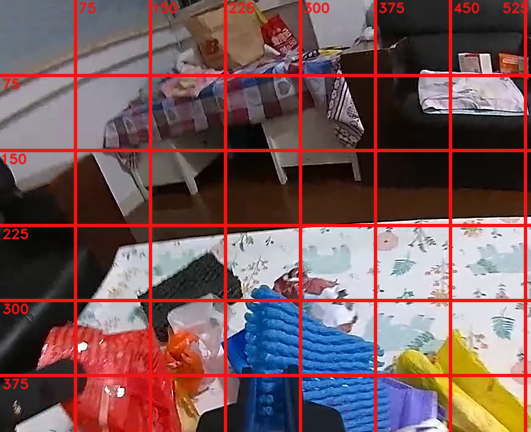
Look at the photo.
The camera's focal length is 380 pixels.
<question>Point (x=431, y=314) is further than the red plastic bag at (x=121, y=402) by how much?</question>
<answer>~11.1 cm</answer>
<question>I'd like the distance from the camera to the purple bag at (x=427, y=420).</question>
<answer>~16.7 cm</answer>
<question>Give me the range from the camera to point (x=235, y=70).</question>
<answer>~171.1 cm</answer>
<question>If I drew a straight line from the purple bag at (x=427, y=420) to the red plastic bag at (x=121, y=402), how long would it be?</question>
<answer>~16.0 cm</answer>
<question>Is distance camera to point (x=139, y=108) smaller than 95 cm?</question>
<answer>no</answer>
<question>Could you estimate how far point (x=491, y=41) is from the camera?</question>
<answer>~127.5 cm</answer>
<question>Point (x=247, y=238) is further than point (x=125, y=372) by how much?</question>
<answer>~25.0 cm</answer>
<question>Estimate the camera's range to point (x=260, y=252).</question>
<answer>~39.6 cm</answer>
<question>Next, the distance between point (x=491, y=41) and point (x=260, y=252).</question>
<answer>~153.2 cm</answer>
